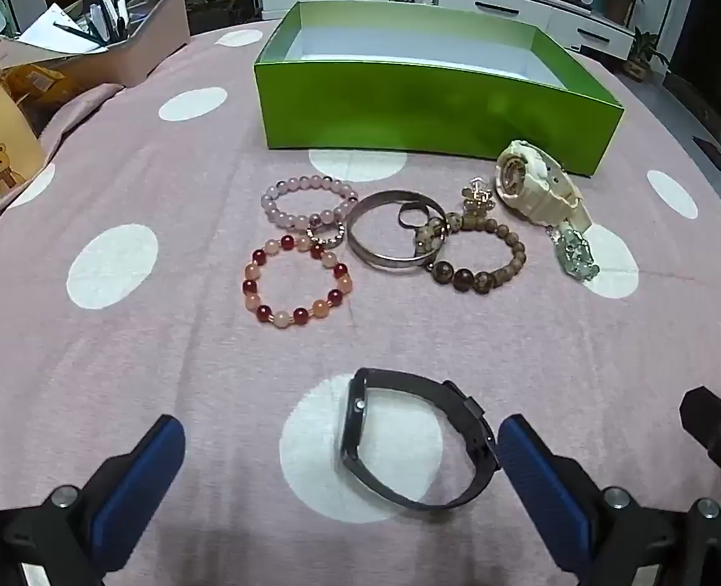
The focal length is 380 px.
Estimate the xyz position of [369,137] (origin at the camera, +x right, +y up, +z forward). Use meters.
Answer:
(0.008, 0.115, 0.264)

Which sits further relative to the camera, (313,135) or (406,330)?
(313,135)

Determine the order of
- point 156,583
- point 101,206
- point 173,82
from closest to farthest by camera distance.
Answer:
point 156,583
point 101,206
point 173,82

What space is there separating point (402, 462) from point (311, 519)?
47mm

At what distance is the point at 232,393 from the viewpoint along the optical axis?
169mm

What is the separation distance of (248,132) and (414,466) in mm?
276

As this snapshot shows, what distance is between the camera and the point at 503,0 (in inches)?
53.78

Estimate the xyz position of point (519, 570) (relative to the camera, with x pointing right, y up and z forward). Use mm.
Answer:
(73, -122, 125)

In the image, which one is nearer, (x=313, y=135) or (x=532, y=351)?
(x=532, y=351)

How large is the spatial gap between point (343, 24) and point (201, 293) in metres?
0.34

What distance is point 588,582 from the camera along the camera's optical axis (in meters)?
0.04

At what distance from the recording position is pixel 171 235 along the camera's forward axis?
0.22m

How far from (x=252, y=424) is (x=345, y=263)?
10.2cm

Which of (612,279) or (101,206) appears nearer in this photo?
(612,279)

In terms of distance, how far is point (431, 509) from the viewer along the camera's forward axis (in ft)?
0.44

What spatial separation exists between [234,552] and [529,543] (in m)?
0.13

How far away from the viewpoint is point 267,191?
241mm

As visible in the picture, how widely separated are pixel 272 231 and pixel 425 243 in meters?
0.09

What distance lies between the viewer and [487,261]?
219 millimetres

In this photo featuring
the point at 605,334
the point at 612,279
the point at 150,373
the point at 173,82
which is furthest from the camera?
the point at 173,82

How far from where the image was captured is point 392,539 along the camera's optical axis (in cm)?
13.5

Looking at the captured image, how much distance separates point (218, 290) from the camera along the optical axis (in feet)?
0.66

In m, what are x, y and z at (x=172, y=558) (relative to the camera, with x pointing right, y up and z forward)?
(-0.081, -0.117, 0.122)
